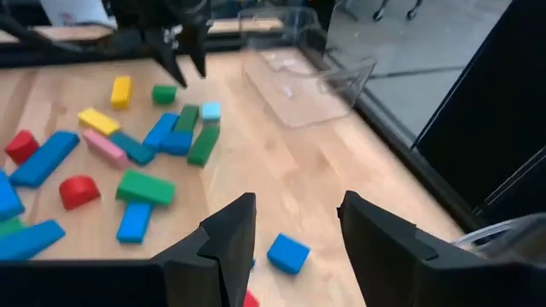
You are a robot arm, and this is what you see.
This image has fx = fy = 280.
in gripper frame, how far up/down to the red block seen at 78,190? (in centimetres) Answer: down 9.3 centimetres
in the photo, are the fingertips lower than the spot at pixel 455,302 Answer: no
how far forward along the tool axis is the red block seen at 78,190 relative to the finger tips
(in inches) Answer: approx. 7.3 inches
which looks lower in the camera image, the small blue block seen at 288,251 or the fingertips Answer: the small blue block seen at 288,251
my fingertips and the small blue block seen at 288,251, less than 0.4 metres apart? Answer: yes
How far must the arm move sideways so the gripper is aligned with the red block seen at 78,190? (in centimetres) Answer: left 23.8 centimetres
